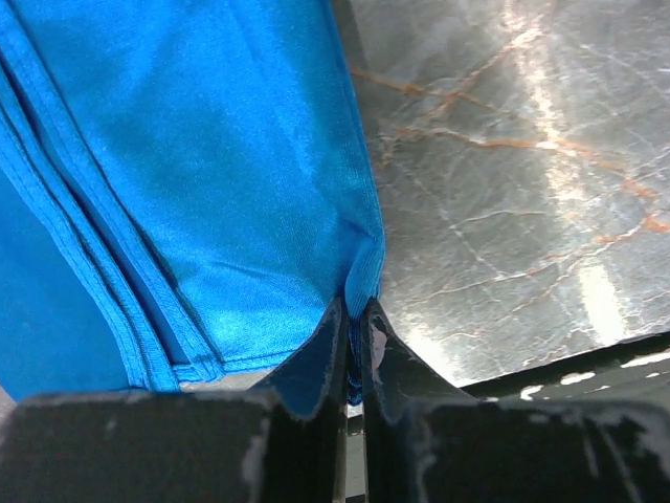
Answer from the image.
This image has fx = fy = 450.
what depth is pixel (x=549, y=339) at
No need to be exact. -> 15 centimeters
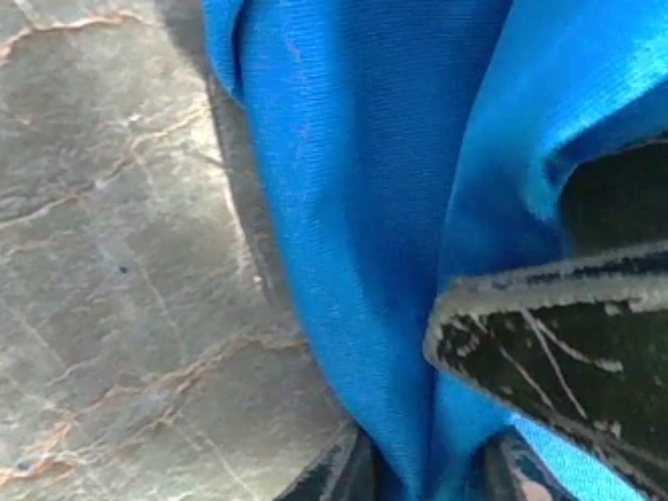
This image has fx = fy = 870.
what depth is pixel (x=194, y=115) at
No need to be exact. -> 13 centimeters
